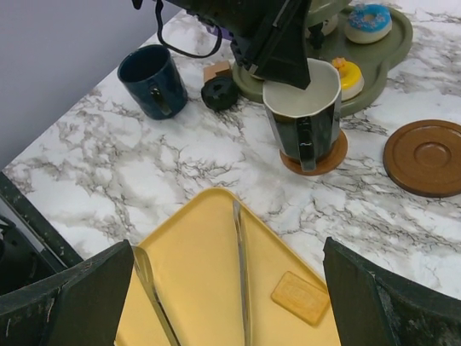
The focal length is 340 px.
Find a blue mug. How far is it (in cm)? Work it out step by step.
Pixel: (162, 77)
Edges: (134, 52), (179, 112)
Span in pixels = sqrt((179 - 134)^2 + (112 - 52)^2) = 75 px
Actual span: about 11.8 cm
Distance = focal length * actual span / span in pixels = 340 * 11.8 / 75 = 53.5 cm
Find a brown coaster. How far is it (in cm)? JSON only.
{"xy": [435, 158], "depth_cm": 39.7}
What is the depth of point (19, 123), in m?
0.644
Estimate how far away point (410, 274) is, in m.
0.346
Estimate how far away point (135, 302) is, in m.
0.408
